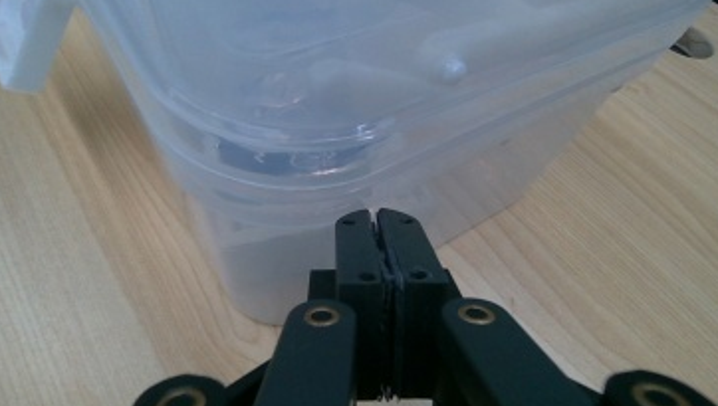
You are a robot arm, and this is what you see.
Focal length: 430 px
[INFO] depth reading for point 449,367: 0.069 m.
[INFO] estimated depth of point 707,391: 0.192 m.
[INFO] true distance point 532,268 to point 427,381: 0.151 m.
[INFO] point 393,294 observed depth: 0.081 m.
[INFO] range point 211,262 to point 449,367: 0.141 m.
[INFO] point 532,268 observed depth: 0.213 m.
